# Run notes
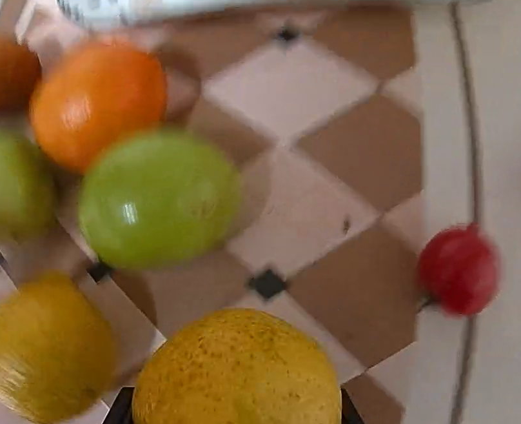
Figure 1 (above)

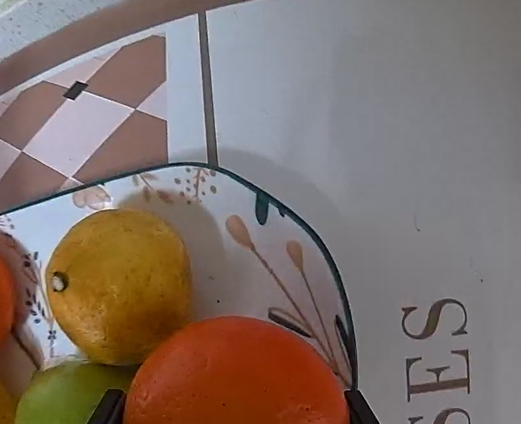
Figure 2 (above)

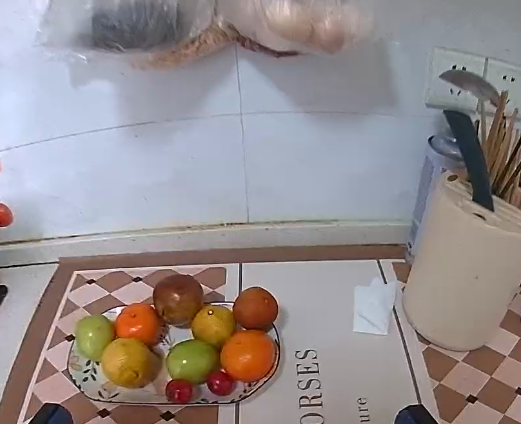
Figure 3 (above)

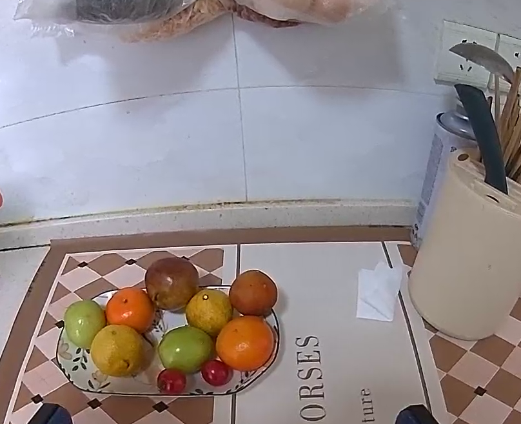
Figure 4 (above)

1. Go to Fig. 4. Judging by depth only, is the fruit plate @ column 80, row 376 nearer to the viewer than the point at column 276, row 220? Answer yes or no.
yes
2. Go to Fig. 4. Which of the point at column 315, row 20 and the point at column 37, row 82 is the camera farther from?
The point at column 37, row 82, I'd say.
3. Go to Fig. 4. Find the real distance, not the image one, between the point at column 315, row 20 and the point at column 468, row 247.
Roughly 11.5 inches.
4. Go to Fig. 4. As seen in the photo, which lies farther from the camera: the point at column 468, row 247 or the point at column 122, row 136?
The point at column 122, row 136 lies farther out.
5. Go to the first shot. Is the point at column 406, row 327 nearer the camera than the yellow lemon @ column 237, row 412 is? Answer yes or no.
no
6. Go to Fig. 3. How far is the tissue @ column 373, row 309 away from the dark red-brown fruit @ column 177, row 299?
Straight line: 10.7 inches.
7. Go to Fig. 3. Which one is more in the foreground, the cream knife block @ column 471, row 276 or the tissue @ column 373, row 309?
Closer: the cream knife block
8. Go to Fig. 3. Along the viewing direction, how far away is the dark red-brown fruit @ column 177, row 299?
It's 19.0 inches away.
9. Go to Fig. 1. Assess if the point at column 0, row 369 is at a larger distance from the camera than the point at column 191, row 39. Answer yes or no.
no
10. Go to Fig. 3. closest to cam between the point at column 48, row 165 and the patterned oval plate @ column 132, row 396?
It's the patterned oval plate @ column 132, row 396.
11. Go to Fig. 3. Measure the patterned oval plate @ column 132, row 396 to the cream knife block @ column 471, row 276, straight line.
The distance is about 17.3 inches.
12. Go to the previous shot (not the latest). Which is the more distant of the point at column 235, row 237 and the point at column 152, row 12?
My answer is the point at column 235, row 237.
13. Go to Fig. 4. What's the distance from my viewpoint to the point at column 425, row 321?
Looks like 19.4 inches.
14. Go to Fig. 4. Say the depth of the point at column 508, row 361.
I'd estimate 17.2 inches.
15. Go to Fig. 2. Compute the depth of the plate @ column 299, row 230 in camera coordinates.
Close to 5.5 inches.
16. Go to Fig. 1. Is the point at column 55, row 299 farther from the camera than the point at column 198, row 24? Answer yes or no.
no
